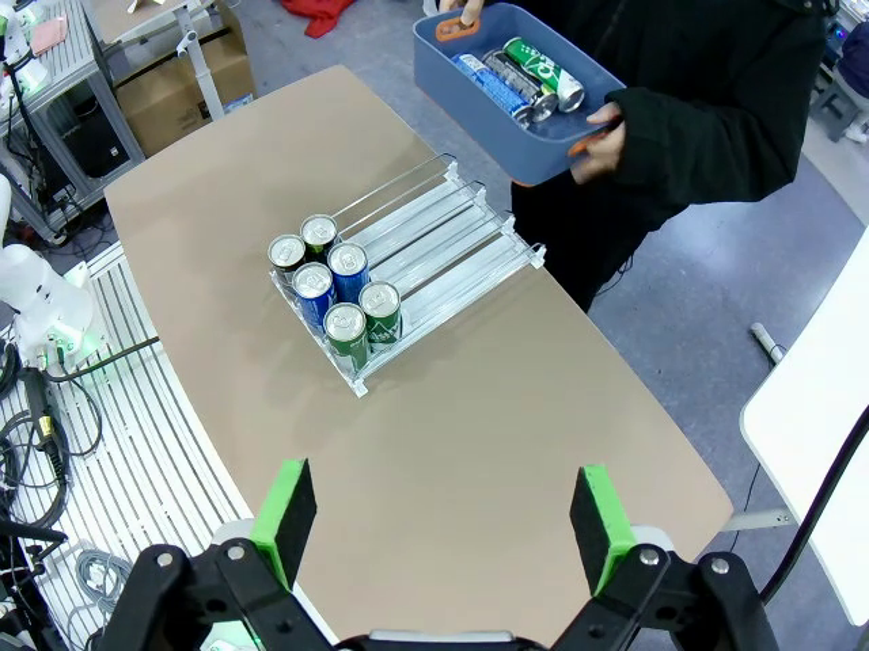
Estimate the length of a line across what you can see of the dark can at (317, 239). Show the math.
Real span ≈ 4.7 cm
Opposite edges: (304, 242), (337, 235)
Span in the image = √((337 - 304)² + (242 - 235)²) = 34 px
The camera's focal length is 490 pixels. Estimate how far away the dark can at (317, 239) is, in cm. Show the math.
Distance = focal length · real span / span in the image = 490 · 4.7 / 34 = 67.7 cm
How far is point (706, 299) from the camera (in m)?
1.875
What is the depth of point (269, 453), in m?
0.659
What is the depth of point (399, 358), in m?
0.723
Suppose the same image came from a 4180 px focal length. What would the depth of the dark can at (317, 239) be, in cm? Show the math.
Distance = focal length · real span / span in the image = 4180 · 4.7 / 34 = 577.8 cm
